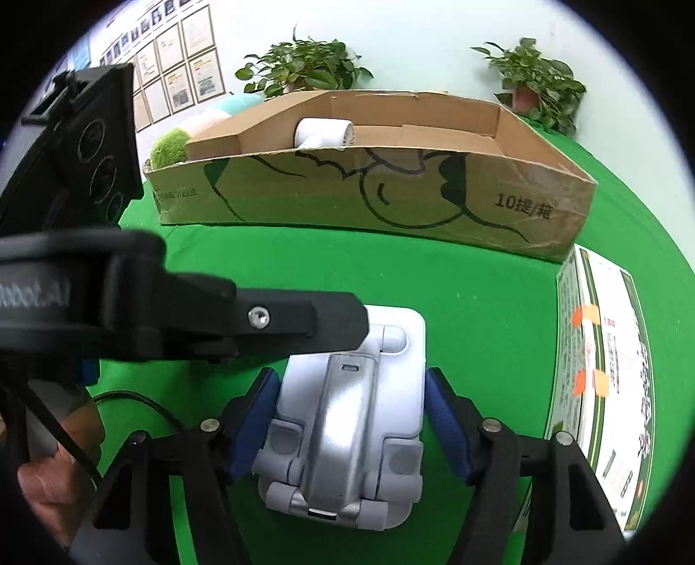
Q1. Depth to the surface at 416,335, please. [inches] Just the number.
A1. 4.5

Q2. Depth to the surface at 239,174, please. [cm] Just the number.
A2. 18.0

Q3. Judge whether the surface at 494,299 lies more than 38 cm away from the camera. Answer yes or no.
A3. no

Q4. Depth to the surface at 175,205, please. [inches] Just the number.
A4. 8.6

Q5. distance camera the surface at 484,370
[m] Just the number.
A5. 0.128

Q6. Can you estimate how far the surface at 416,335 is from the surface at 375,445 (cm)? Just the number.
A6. 5.1

